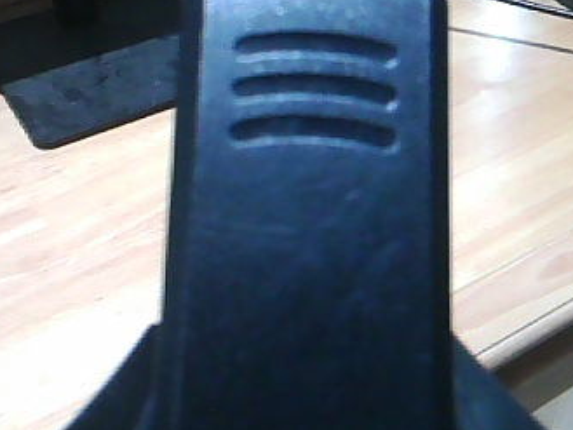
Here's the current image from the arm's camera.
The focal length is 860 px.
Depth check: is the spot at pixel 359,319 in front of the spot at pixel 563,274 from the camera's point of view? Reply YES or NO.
YES
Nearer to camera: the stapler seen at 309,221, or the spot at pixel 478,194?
the stapler seen at 309,221
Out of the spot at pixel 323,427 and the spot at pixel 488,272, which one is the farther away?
the spot at pixel 488,272
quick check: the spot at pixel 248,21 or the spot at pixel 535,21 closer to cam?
the spot at pixel 248,21
